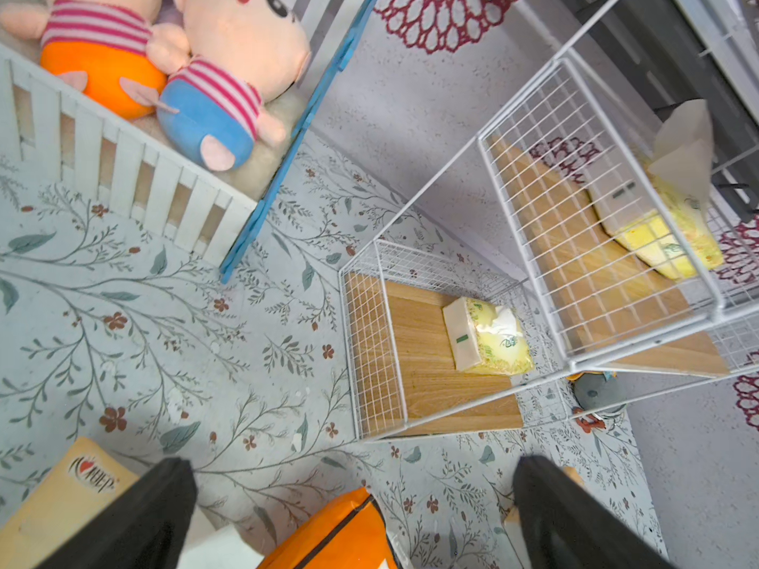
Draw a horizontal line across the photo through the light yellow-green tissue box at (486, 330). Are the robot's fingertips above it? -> no
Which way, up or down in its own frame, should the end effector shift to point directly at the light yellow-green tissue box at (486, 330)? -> down
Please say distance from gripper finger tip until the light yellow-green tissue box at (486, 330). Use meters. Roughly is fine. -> 0.43
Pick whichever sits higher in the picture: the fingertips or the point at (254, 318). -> the point at (254, 318)
